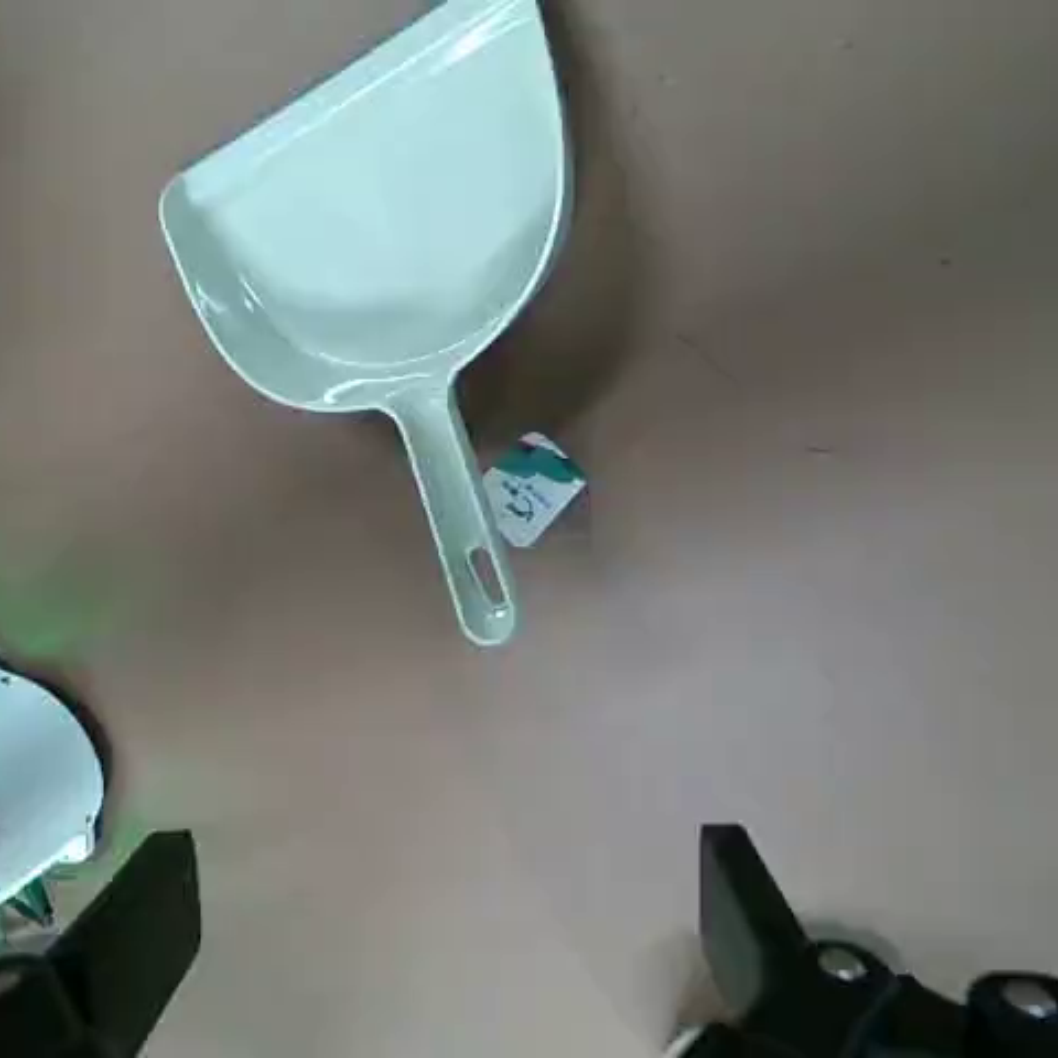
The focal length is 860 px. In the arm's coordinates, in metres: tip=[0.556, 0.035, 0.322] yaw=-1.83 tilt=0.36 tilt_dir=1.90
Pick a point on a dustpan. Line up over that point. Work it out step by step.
Dustpan: at (373, 232)
Where the gripper would land: (668, 456)
Offset right in the image ≈ -0.161 m
Offset up in the image ≈ 0.115 m
Image right, in the arm's axes = (cos(yaw), sin(yaw)) = (cos(-1.83), sin(-1.83)) = (-0.256, -0.967)
Image up, in the arm's axes = (-sin(yaw), cos(yaw)) = (0.967, -0.256)
Move = offset right × image right + offset up × image up = -0.161 × (-0.256, -0.967) + 0.115 × (0.967, -0.256) = (0.152, 0.126) m
New position = tip + move = (0.556, 0.035) + (0.152, 0.126) = (0.708, 0.161) m
Distance to move = √(0.152² + 0.126²) = 0.197 m
Lined up before the move (within 0.02 m)? 0.197 ≥ 0.02, so no
